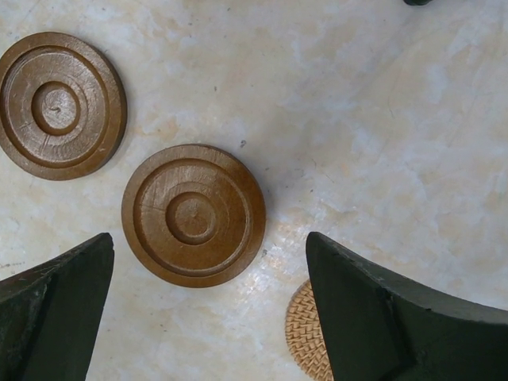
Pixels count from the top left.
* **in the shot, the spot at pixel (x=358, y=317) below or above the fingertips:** below
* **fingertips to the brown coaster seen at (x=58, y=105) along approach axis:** 0.14 m
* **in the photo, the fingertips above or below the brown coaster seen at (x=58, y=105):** below
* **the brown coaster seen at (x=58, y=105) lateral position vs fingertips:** left by 0.12 m
